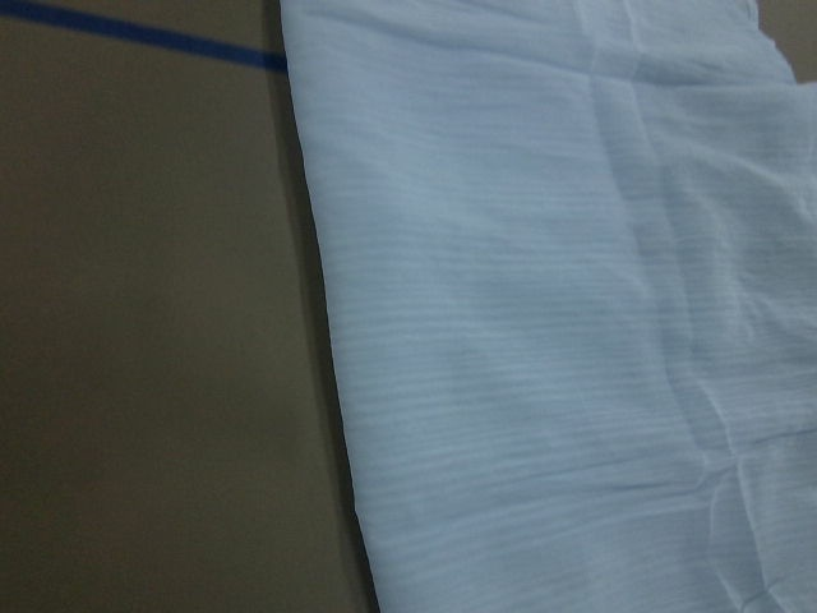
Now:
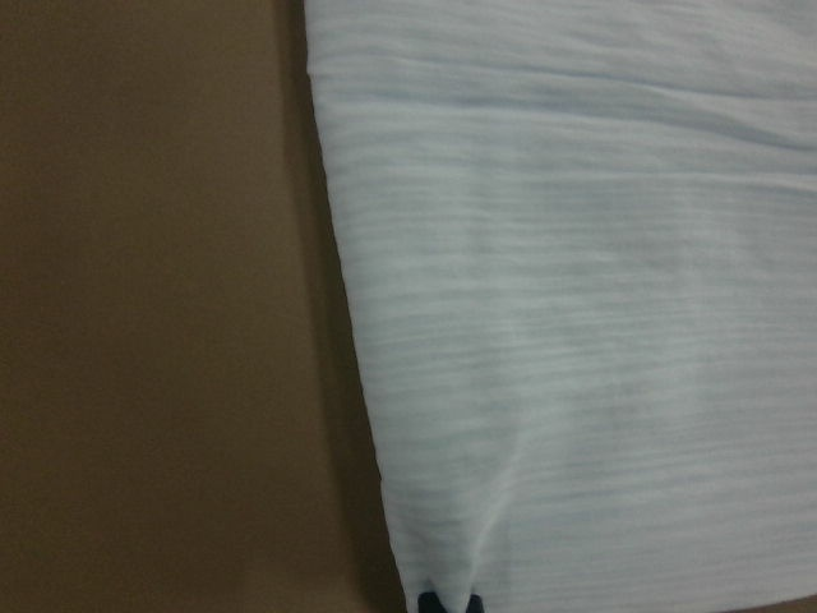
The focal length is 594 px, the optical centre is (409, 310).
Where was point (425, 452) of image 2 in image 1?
out of view
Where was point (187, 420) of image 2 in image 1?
out of view
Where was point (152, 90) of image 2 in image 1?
[264, 549]
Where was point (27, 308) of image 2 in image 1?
out of view
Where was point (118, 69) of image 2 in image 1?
[243, 541]
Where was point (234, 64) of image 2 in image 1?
[310, 519]
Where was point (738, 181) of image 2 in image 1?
[617, 522]
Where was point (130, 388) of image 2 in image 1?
out of view
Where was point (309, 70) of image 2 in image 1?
[357, 519]
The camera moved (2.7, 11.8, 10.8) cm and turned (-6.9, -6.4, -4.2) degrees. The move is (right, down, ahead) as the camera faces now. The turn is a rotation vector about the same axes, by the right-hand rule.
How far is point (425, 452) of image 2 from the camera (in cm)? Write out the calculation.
In image 1: out of view, so can't triangulate
Depth ≈ 14.3 cm
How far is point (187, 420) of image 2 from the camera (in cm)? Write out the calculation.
In image 1: out of view, so can't triangulate
Depth ≈ 14.3 cm
